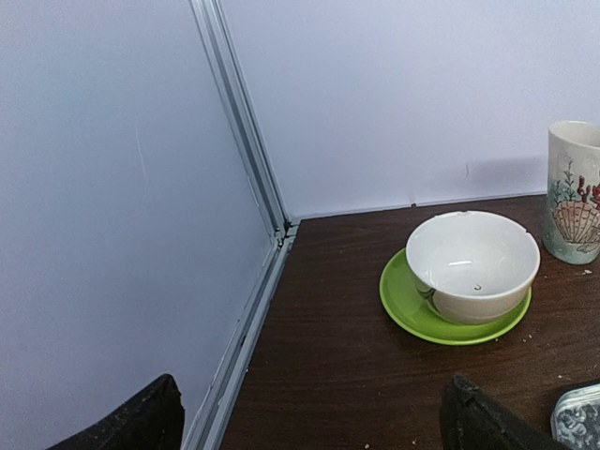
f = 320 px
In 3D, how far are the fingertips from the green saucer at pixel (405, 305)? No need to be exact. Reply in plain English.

Distance from the fingertips to the green saucer: 21 cm.

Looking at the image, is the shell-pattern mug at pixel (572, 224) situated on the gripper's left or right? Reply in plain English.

From the hand's current position, the shell-pattern mug is to the right.

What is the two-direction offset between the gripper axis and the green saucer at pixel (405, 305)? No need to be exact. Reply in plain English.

The sideways and vertical offset from the gripper's axis to the green saucer at pixel (405, 305) is 9 cm to the right and 9 cm down.

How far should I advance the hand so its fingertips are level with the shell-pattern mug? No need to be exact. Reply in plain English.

Moving straight along its axis, the tool tip reaches the level of the shell-pattern mug after 17 cm.

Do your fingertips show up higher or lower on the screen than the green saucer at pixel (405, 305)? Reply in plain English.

The fingertips are lower in the camera image.

